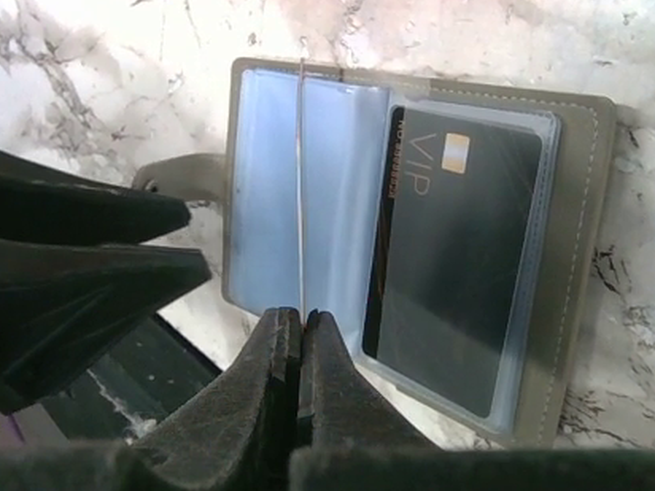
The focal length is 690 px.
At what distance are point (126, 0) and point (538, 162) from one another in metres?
0.238

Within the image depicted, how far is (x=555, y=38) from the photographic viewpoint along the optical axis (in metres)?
0.189

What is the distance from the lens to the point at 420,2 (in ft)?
0.715

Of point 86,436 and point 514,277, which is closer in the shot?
point 514,277

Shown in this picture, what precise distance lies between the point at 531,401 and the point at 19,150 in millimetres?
373

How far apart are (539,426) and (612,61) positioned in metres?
0.103

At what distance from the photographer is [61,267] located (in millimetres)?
220

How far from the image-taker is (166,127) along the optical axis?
326 millimetres

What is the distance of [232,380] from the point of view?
0.102 m

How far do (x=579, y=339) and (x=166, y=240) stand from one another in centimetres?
20.2

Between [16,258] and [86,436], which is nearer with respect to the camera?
[16,258]

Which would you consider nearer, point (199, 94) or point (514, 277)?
point (514, 277)

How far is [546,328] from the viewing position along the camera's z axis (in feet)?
0.628

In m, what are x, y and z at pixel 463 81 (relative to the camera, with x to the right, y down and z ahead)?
(0.041, -0.049, 0.207)

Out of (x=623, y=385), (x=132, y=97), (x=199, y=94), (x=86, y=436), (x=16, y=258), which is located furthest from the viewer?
(x=86, y=436)

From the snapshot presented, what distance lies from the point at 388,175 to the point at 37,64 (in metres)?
0.287

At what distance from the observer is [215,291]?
1.032 feet

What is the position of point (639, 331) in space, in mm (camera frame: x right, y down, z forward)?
(83, 23, 183)

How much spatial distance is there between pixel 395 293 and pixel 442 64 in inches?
2.93

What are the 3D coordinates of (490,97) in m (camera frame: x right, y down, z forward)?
(0.047, -0.042, 0.196)

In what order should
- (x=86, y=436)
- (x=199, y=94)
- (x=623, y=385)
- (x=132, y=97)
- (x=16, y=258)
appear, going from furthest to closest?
(x=86, y=436), (x=132, y=97), (x=199, y=94), (x=16, y=258), (x=623, y=385)

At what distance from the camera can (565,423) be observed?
0.202 meters

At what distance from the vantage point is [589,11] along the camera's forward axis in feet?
0.596
